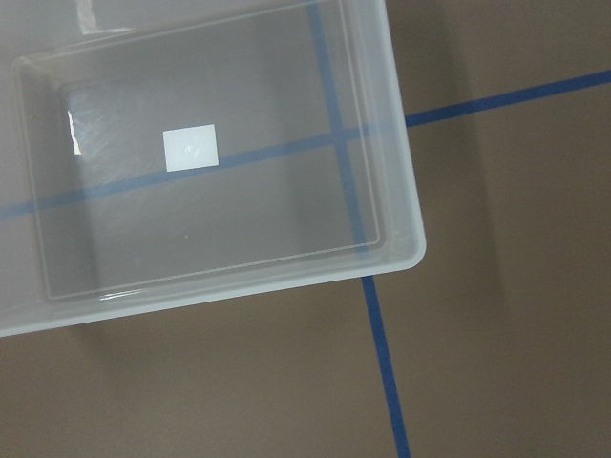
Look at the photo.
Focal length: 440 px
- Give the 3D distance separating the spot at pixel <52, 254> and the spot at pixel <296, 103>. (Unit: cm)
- ~24.9 cm
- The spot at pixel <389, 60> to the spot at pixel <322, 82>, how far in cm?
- ~11.1 cm
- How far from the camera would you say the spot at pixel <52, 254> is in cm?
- ~38.6 cm
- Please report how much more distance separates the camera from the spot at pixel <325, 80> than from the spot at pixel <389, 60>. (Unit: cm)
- ~10.2 cm
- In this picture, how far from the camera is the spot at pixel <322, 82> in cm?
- ~37.5 cm
